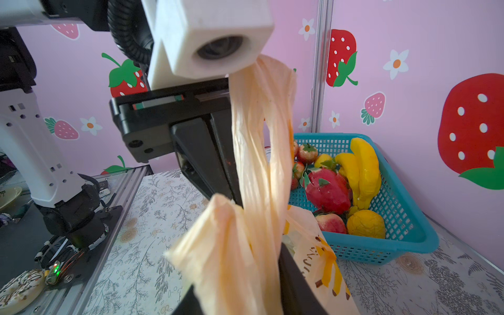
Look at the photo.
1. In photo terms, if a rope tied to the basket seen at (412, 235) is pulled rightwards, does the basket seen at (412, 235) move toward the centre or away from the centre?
Away from the centre.
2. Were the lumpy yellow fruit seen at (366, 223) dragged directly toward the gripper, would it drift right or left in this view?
Left.
